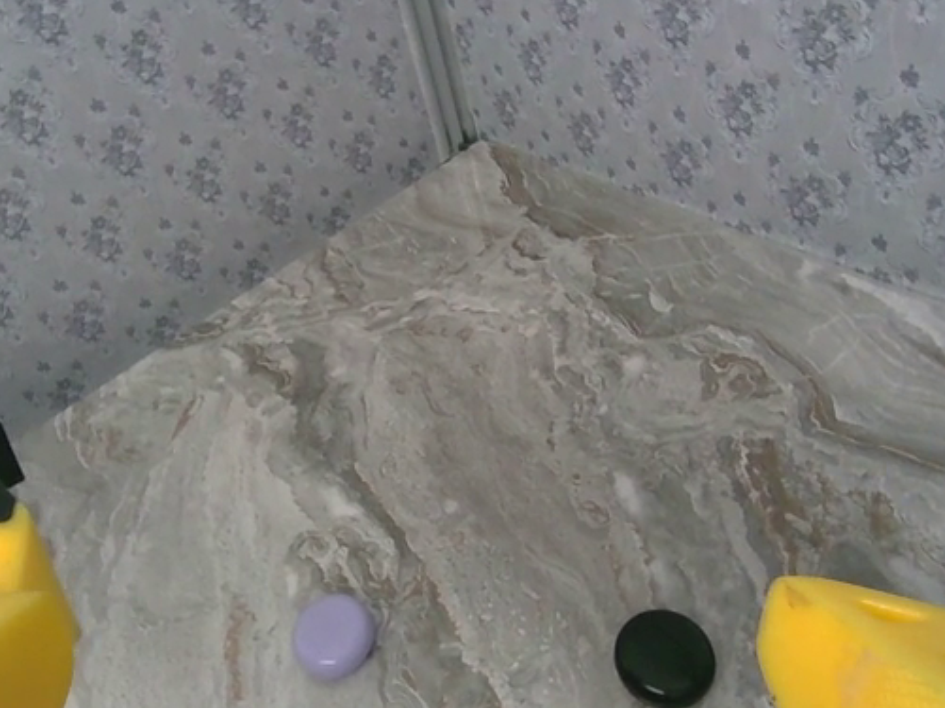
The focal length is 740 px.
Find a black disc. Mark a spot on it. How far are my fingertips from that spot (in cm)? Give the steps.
Where the fingertips would meet: pixel (414, 619), depth ≈ 9.3 cm
Black disc: pixel (664, 661), depth ≈ 36.7 cm
Ahead = object depth - fingertip depth = 36.7 - 9.3 = 27.4 cm
Right of the fingertips ≈ 12.9 cm
Down from the fingertips ≈ 12.5 cm
Distance = √(ahead² + right² + down²) = √(27.4² + 12.9² + 12.5²) = 32.8 cm
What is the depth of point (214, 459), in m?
0.59
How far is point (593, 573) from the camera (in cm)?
43.2
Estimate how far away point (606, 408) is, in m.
0.52
